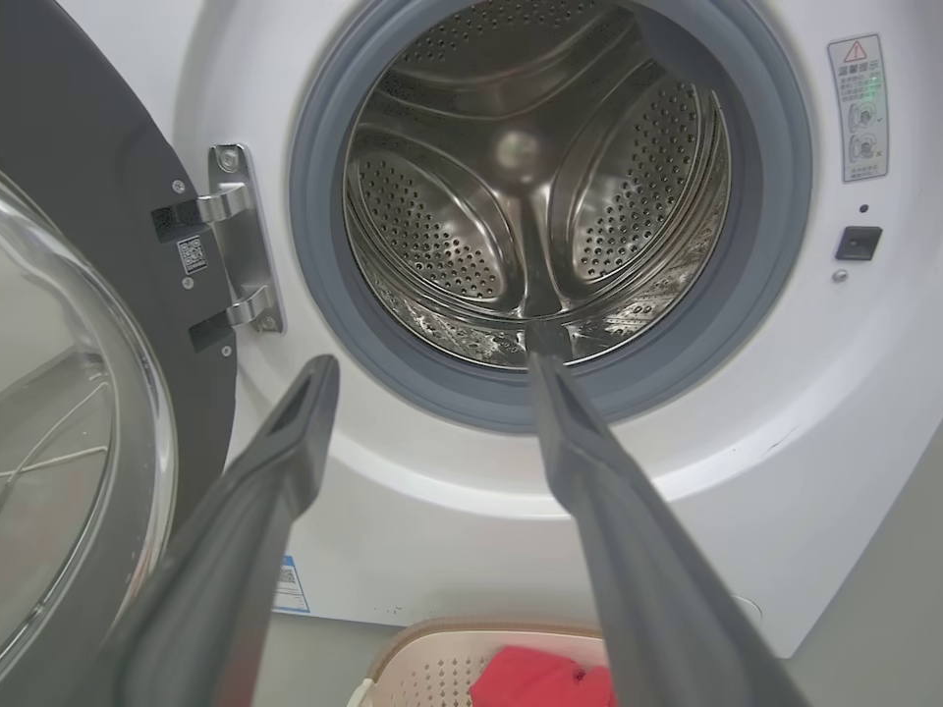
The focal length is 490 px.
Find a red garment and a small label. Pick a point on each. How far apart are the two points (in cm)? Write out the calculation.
Red garment: at (529, 679), depth ≈ 41.1 cm
Small label: at (858, 67), depth ≈ 26.0 cm
Gap in the image plane ≈ 47.0 cm
Depth gap = 41.1 - 26.0 = 15.1 cm
Total distance = √(gap in the image plane² + depth gap²) = √(47.0² + 15.1²) = 49.4 cm
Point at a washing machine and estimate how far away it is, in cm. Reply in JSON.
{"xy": [167, 197], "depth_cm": 28.1}
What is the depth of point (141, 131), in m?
0.260
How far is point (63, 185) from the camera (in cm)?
23.0
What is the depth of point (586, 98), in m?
0.632
